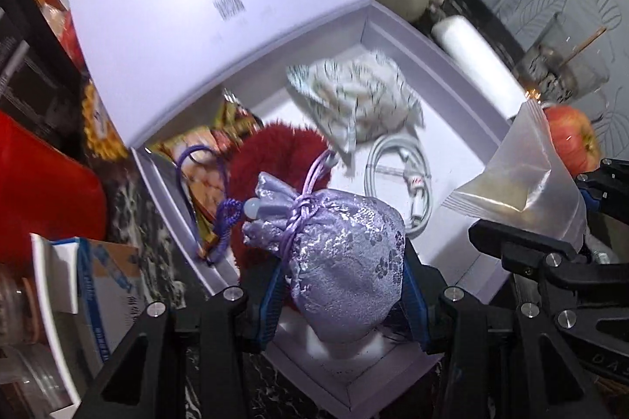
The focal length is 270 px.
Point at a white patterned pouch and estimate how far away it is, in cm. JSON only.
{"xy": [359, 99], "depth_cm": 17.7}
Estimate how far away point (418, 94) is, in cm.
23.0
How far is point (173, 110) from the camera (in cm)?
14.5
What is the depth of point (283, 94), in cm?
21.6
